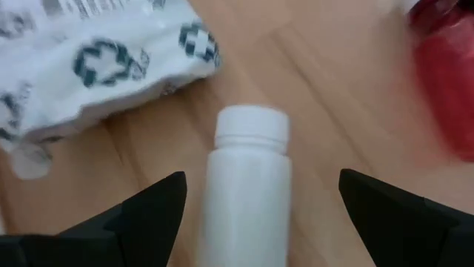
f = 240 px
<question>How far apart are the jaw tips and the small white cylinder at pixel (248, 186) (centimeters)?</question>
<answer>1.5 cm.</answer>
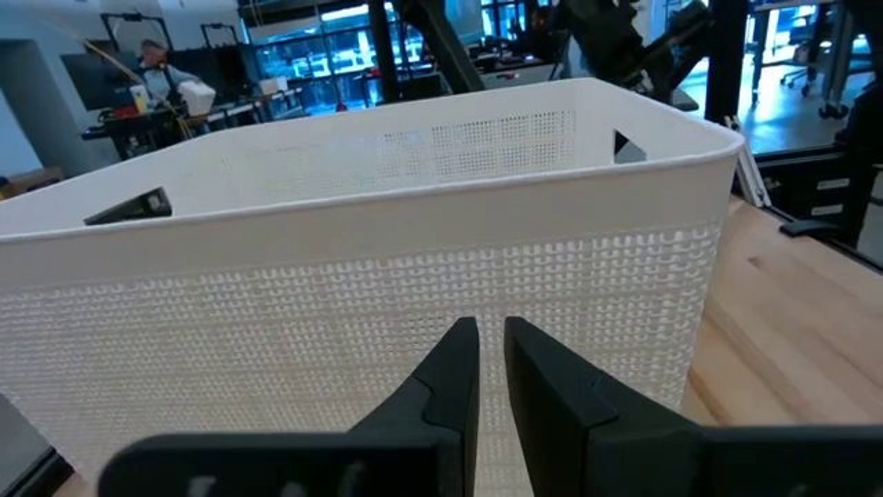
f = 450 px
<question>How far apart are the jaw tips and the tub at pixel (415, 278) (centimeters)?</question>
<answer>7.1 cm.</answer>
